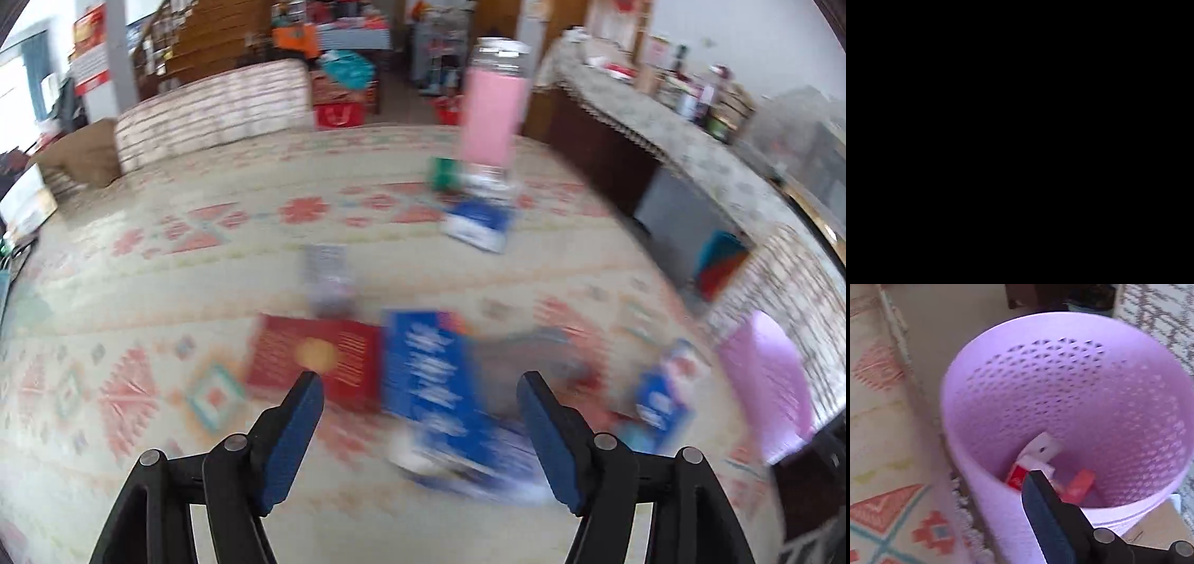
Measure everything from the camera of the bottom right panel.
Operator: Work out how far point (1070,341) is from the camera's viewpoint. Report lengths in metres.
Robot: 0.315m
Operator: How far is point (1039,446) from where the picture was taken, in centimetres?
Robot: 40.7cm
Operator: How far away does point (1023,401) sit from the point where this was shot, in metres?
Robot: 0.359m
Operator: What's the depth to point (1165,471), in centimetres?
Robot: 25.2cm
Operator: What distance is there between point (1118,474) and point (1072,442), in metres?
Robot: 0.079m
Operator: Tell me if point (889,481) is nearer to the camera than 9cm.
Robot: no
